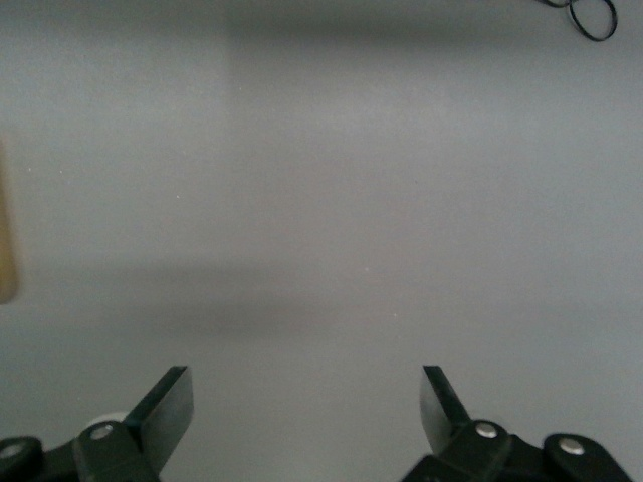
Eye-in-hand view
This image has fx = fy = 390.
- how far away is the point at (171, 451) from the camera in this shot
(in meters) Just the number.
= 0.129
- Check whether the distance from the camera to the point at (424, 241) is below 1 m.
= yes
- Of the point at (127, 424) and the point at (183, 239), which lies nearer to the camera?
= point at (127, 424)
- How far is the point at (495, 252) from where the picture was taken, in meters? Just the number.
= 0.583
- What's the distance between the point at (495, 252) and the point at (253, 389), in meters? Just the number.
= 0.434
